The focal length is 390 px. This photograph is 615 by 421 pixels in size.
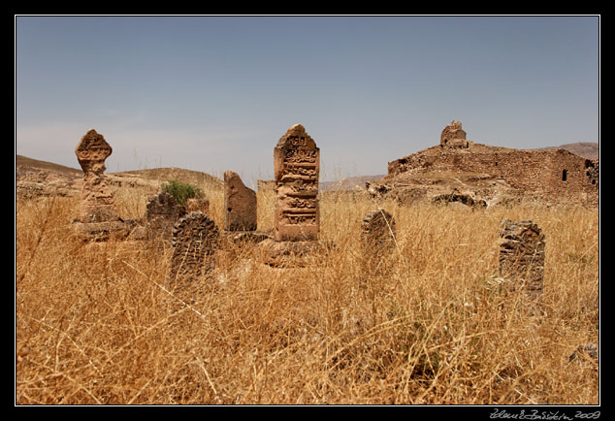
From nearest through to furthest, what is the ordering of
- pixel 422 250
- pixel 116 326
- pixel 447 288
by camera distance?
1. pixel 116 326
2. pixel 447 288
3. pixel 422 250

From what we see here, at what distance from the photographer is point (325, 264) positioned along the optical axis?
143 inches

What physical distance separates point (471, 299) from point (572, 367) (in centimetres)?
89

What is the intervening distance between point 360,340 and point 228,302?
104 cm

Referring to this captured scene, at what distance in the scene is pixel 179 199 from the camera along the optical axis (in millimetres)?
12117

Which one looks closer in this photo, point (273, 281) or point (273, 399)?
point (273, 399)

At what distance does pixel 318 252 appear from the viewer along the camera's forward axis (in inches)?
183

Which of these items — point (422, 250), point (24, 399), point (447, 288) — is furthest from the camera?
point (422, 250)

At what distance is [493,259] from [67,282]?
3.94 meters

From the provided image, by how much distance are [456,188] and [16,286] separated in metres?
16.0

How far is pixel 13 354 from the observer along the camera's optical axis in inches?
74.7

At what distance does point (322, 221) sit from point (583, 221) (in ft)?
19.2

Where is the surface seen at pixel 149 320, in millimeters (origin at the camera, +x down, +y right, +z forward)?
(714, -1023, 2539)

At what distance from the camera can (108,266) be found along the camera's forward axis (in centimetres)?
311

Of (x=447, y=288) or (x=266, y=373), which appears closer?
(x=266, y=373)

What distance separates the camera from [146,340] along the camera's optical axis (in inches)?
88.5

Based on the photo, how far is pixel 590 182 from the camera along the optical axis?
22188 mm

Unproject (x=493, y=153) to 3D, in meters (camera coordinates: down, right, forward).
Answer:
(-3.23, 10.56, 22.25)

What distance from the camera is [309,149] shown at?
19.6ft

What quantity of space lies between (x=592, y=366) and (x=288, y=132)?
14.7 feet

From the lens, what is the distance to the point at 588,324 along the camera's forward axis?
416 cm

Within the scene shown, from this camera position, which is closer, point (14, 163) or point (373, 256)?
point (14, 163)

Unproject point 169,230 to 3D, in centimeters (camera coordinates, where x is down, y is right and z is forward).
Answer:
(33, -226, 641)
